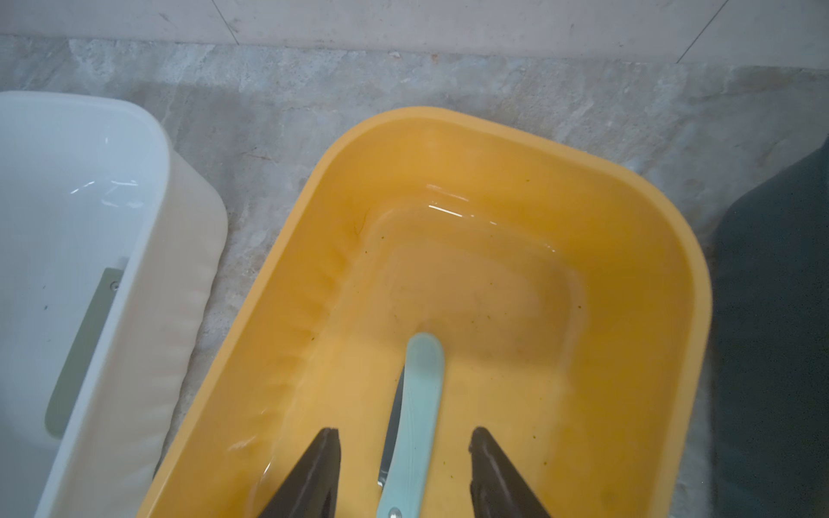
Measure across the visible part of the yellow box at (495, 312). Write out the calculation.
Real size: about 17.8 cm
Edges: (239, 312), (710, 312)
Size in the image = 710 - 239 = 471 px
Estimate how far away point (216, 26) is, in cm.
24.0
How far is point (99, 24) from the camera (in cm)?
25.9
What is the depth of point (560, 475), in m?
0.14
